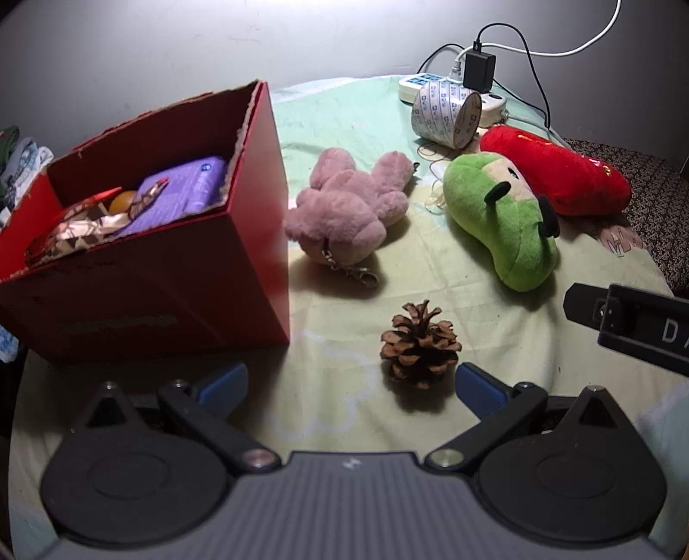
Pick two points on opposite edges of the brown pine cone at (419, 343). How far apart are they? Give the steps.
Real size ≈ 5.1 cm
Endpoints: (388, 367), (450, 321)
Apparent size = √((450 - 388)² + (367 - 321)²) = 77 px
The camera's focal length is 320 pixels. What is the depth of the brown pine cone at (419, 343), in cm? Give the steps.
Distance from the camera = focal length × real size / apparent size = 320 × 5.1 / 77 = 21.2 cm
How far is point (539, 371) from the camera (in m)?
0.20
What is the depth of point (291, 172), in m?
0.35
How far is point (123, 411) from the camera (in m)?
0.07
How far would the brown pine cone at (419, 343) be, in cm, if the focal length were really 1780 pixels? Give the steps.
Distance from the camera = focal length × real size / apparent size = 1780 × 5.1 / 77 = 117.9 cm
